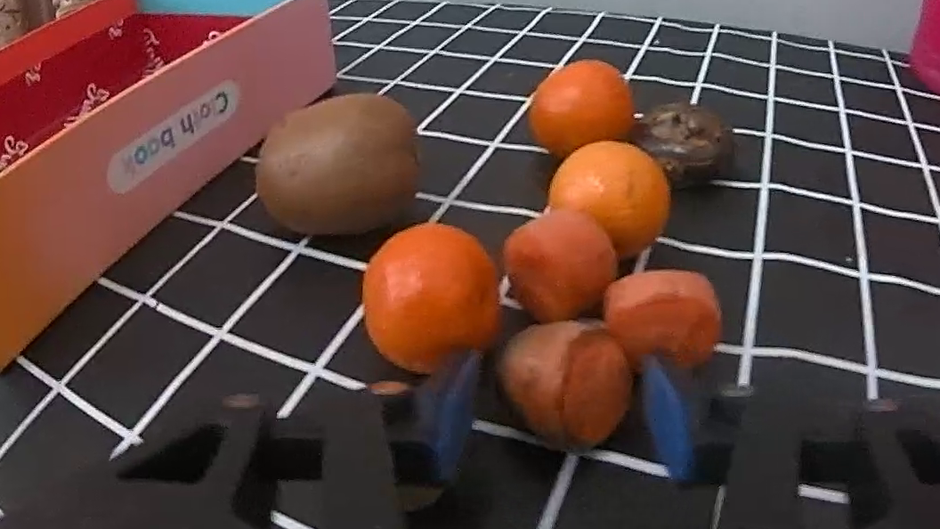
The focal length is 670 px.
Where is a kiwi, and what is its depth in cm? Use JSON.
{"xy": [338, 166], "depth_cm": 21.2}
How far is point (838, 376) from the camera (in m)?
0.18
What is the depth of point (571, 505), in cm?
14.8
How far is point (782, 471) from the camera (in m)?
0.07
